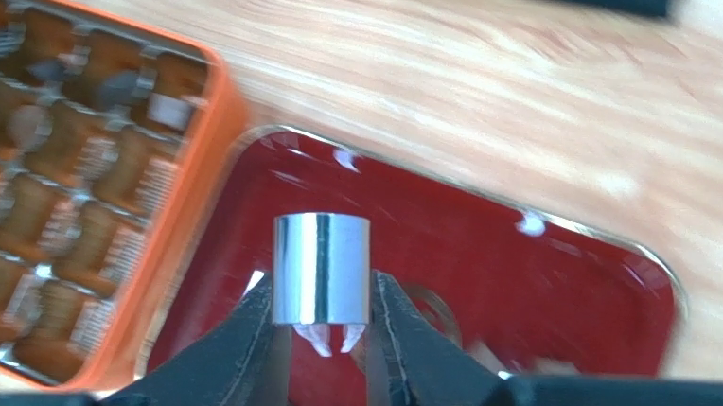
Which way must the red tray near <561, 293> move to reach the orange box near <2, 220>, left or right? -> left
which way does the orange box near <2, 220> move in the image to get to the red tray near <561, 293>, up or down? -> down
